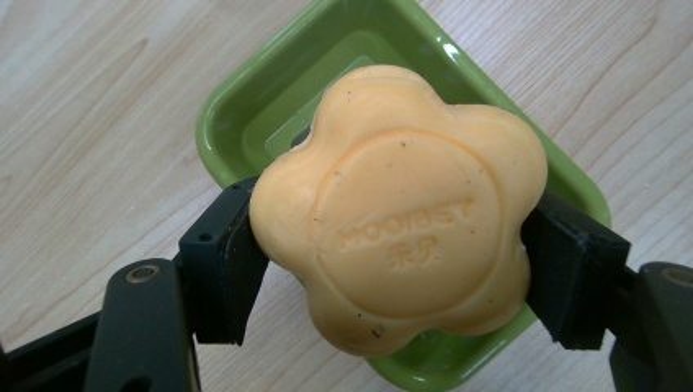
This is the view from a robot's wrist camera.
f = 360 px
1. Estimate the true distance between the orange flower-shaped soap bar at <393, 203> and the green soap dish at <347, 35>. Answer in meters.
Approximately 0.093 m.
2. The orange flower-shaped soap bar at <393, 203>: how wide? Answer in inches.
Looks like 2.4 in.
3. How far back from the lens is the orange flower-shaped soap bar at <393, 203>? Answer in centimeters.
Its depth is about 6.3 cm.
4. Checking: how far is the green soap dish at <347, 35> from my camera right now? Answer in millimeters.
Its depth is about 133 mm.
